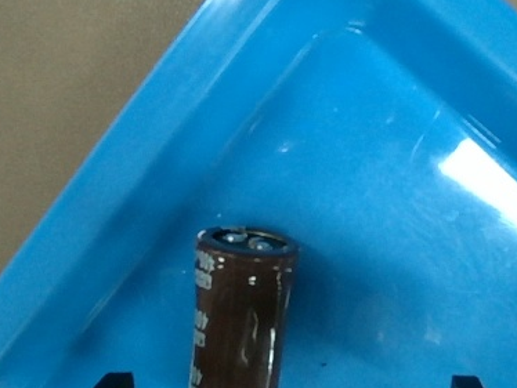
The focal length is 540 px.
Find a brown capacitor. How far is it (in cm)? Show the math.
Pixel: (237, 341)
Opposite edges: (194, 340), (281, 347)
Size in pixels = √((281 − 194)² + (347 − 340)²) = 87 px
Physical size ≈ 2.4 cm
Depth = focal length × physical size ÷ size in pixels = 540 × 2.4 ÷ 87 = 14.9 cm
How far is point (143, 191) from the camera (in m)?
0.14
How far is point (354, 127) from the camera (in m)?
0.16
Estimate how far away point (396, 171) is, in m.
0.17
